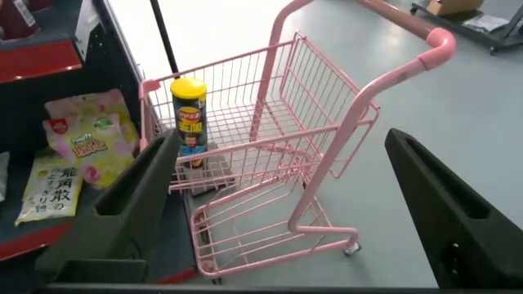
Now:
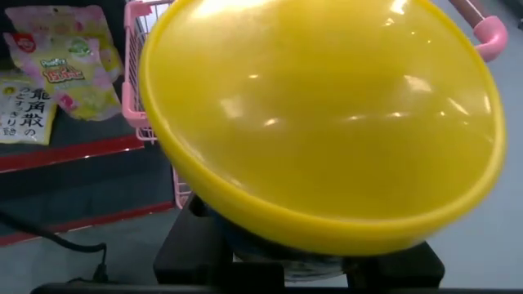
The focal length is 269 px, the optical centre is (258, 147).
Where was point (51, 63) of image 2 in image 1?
[80, 139]
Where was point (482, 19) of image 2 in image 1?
[430, 31]
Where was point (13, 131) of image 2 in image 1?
[44, 207]
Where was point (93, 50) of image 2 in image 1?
[114, 122]
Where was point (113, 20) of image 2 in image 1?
[130, 97]
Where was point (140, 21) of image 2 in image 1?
[150, 96]
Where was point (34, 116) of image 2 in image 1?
[63, 191]
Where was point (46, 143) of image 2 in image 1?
[73, 214]
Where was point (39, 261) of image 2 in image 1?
out of view
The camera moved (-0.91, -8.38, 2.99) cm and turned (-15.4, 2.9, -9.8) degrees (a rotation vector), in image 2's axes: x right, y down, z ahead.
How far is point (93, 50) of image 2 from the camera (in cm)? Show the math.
Same point in image 1: (114, 122)
Lens distortion: small
Corrected for the turn = (114, 122) rotated by (15.4, -2.9, 9.8) degrees = (97, 15)
Disparity in y = 15 − 50 = -35 px
Pixels from centre = 15 − 147 = -132 px
Depth = (focal length × move down − pixels from centre × move ahead) / disparity = (269 × (-8.38) − (-132) × 2.99) / (-35) = (-2254.22 − (-394.68)) / (-35) = -1859.54 / (-35) = 53.1 cm
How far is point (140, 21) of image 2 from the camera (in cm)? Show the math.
Same point in image 1: (150, 96)
Lens distortion: small
Corrected for the turn = (150, 96) rotated by (15.4, -2.9, 9.8) degrees = (140, -9)
Disparity in y = -9 − 21 = -30 px
Pixels from centre = -9 − 147 = -156 px
Depth = (focal length × move down − pixels from centre × move ahead) / disparity = (269 × (-8.38) − (-156) × 2.99) / (-30) = (-2254.22 − (-466.44)) / (-30) = -1787.78 / (-30) = 59.6 cm
